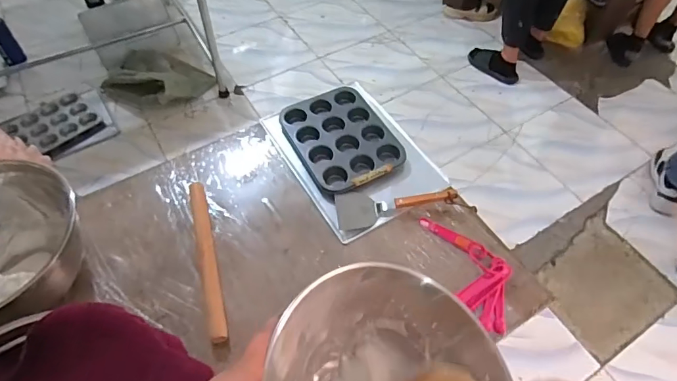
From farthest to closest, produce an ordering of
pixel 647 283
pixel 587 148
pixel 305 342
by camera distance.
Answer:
pixel 587 148
pixel 647 283
pixel 305 342

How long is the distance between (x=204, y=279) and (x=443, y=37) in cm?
170.6

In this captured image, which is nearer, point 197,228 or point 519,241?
point 197,228

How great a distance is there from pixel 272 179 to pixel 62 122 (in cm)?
127.9

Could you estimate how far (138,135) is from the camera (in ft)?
5.612

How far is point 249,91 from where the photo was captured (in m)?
1.836

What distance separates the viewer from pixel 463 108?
5.906 feet

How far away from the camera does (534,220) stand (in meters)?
1.473

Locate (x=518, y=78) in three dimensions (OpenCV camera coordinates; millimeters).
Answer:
(763, -474, 1863)

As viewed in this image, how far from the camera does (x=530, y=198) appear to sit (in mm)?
1486

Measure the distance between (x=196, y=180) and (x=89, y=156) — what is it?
860mm

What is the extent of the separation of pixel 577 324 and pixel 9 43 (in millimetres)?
2352

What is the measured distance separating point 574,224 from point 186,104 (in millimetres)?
1491

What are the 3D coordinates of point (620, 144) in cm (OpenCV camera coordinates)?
(110.7, -18.1, 172.3)

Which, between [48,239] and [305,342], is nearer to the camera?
[305,342]

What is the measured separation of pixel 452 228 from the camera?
0.808 metres

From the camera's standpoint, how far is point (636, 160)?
1.682 metres

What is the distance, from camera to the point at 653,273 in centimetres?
140.2

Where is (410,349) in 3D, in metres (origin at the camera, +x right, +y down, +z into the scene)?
(0.077, 0.169, 0.481)

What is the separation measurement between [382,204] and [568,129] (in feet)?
4.059

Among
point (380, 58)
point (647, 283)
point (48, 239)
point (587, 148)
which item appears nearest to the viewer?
point (48, 239)

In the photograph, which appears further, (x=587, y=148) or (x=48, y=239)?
(x=587, y=148)

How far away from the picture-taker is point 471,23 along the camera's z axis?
2.064 meters
